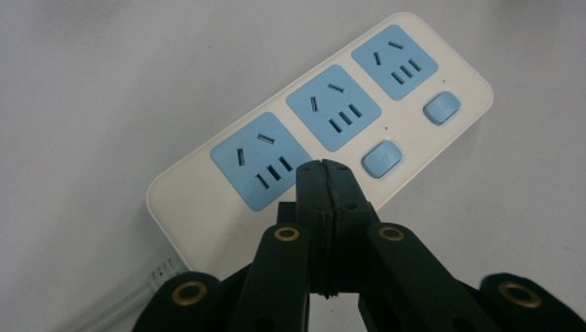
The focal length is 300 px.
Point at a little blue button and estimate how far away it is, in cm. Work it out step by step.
Position in the image: (382, 159)
Edge pixels: (373, 148), (390, 168)
Span in pixels = √((390 − 373)² + (168 − 148)²) = 26 px
True span ≈ 1.2 cm
Depth = focal length × true span ÷ span in pixels = 300 × 1.2 ÷ 26 = 13.8 cm
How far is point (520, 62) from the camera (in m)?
0.192
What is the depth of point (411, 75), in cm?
14.8
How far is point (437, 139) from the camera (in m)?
0.140
